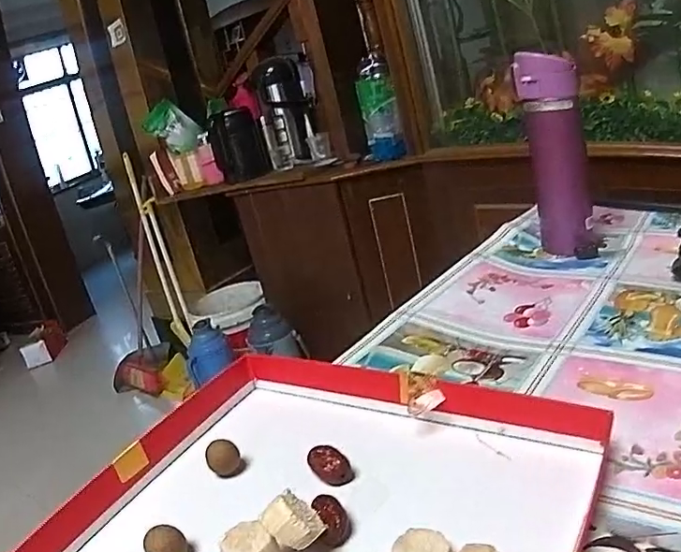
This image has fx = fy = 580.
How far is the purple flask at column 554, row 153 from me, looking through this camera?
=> 21.7 in.
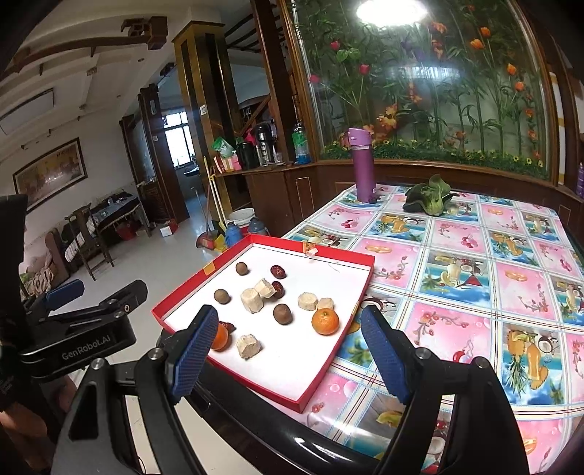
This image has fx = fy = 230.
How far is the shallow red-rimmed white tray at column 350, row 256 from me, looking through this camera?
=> 14.0 in.
